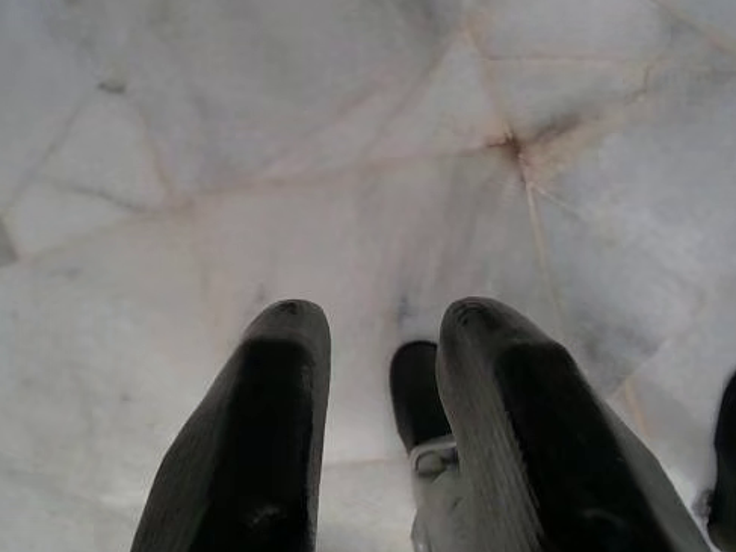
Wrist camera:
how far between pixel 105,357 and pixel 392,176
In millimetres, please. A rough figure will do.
The Euclidean distance from pixel 105,357 to pixel 392,176 measures 379 millimetres.
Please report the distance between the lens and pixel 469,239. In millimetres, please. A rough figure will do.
From the viewpoint of this photo, pixel 469,239 is 661 millimetres away.
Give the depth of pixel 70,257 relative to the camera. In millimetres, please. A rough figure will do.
Pixel 70,257 has a depth from the camera of 682 millimetres.
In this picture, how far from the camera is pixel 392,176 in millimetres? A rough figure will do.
The range from the camera to pixel 392,176 is 668 millimetres.
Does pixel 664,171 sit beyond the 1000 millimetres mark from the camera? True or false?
False
